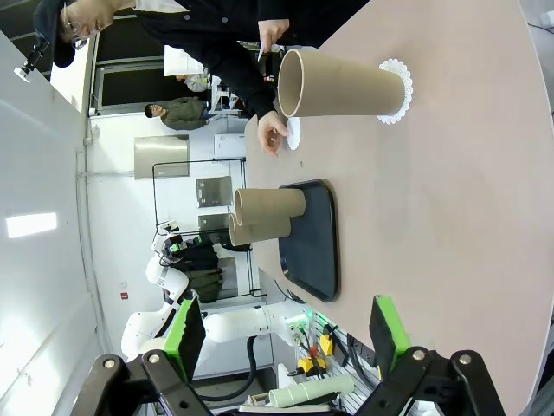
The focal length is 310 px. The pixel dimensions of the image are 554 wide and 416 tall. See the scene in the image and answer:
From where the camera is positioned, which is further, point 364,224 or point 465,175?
point 364,224

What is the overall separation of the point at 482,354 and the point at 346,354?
663 millimetres

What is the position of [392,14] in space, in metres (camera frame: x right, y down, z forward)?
(0.167, -0.302, 0.370)

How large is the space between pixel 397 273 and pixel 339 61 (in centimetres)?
30.6

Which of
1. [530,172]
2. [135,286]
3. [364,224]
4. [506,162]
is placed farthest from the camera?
[135,286]

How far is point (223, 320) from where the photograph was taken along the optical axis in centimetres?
102.5

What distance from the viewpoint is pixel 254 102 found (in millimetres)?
845

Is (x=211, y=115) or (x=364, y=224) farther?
(x=211, y=115)

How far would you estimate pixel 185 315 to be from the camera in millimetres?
124

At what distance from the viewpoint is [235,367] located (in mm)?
4336

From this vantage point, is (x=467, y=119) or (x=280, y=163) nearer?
(x=467, y=119)

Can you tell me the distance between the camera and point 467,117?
292 millimetres

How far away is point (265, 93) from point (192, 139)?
150.75 inches

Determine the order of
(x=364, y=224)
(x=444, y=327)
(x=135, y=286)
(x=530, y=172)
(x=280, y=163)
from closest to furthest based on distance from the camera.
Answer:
1. (x=530, y=172)
2. (x=444, y=327)
3. (x=364, y=224)
4. (x=280, y=163)
5. (x=135, y=286)

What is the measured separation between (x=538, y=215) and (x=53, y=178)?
3.774m

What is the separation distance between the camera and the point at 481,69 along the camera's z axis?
0.843ft

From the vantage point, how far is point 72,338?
275.9 cm

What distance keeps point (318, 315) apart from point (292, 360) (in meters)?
2.960

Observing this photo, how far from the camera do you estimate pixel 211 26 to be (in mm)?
713

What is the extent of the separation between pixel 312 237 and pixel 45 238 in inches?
117.47

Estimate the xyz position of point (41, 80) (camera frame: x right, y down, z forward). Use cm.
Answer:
(-239.7, -141.6, 229.3)

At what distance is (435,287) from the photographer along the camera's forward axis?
0.363 m

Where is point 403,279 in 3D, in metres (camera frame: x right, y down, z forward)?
(0.182, 0.086, 0.427)
